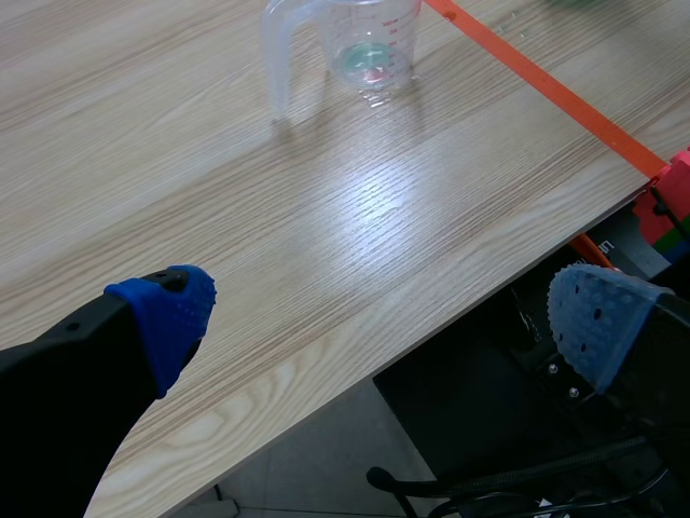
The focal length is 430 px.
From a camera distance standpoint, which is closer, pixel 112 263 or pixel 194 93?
pixel 112 263

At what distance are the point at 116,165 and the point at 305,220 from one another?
0.171 metres

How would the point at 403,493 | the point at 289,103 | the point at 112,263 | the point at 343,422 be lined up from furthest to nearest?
the point at 343,422
the point at 403,493
the point at 289,103
the point at 112,263

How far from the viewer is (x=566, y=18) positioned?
37.3 cm

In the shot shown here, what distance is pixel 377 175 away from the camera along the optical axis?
1.046ft

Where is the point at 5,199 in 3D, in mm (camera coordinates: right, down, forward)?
(-278, -55, 340)

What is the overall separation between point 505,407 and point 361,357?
0.265 metres

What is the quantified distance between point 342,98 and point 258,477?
784 mm

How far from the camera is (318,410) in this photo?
25.4cm

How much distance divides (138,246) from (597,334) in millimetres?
303

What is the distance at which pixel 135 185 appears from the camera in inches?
13.19

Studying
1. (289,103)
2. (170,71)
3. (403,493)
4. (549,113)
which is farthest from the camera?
(403,493)

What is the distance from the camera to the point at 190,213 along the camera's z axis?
319mm

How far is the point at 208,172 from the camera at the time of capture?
0.334m

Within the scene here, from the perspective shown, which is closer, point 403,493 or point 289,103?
point 289,103

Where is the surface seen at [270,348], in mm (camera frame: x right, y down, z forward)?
(-50, 51, 270)

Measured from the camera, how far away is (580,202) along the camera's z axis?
11.61 inches

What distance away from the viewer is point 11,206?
0.336m

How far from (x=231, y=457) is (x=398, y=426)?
69.3cm

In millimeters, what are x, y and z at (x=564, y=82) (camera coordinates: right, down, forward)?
(176, -151, 342)

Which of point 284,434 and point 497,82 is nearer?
point 284,434

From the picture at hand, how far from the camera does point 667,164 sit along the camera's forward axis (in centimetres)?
28.3

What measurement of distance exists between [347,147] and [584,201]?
17.7 cm
